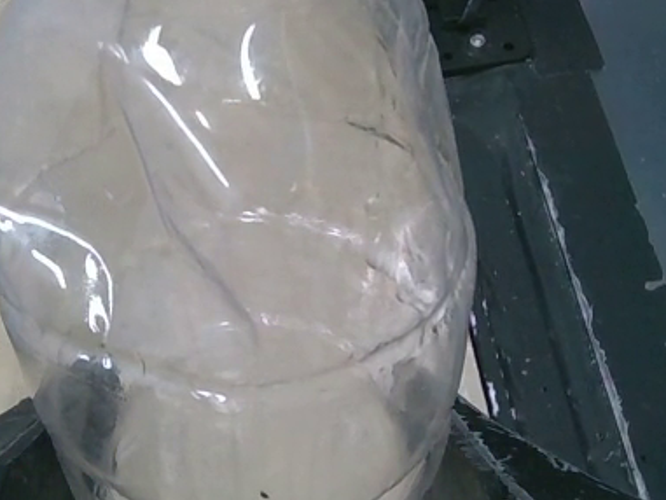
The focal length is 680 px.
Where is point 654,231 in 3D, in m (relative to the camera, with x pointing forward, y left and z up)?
(0.398, -0.183, 0.010)

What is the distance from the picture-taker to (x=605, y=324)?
37.7 centimetres

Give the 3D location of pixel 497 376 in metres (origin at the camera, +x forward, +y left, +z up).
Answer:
(0.369, -0.088, -0.068)

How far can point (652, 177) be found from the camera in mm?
411

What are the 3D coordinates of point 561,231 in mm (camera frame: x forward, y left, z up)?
(398, -131, 10)

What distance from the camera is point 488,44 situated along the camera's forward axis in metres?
0.443

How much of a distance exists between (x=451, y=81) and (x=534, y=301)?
0.497ft

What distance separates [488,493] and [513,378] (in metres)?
0.296

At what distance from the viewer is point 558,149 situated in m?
0.418

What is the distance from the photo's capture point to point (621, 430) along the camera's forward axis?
0.355 m

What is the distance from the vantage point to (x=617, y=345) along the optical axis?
14.64 inches

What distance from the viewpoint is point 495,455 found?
0.096m

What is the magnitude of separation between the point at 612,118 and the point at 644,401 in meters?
0.173

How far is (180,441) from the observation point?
0.071 metres

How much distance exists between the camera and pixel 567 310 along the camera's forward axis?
14.98 inches
